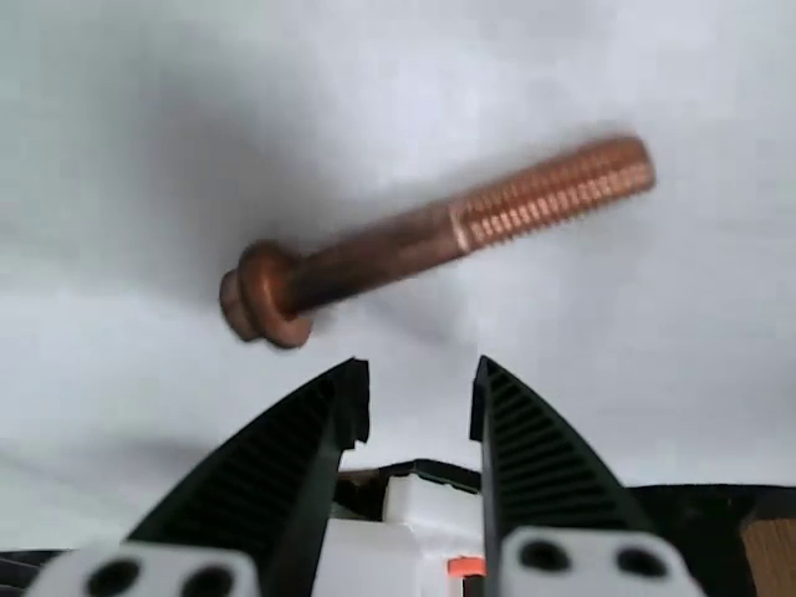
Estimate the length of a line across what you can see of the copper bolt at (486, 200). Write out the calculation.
Actual span ≈ 9.4 cm
Endpoints: (226, 318), (630, 136)
Span in pixels = √((630 − 226)² + (318 − 136)²) = 443 px
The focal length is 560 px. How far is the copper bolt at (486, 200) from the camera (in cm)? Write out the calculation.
Depth = focal length × actual span / span in pixels = 560 × 9.4 / 443 = 11.9 cm
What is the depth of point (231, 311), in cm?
13.1
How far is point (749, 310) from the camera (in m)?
0.131
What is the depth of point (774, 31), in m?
0.084
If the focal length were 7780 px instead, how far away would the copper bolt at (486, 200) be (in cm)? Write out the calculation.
Depth = focal length × actual span / span in pixels = 7780 × 9.4 / 443 = 165.1 cm
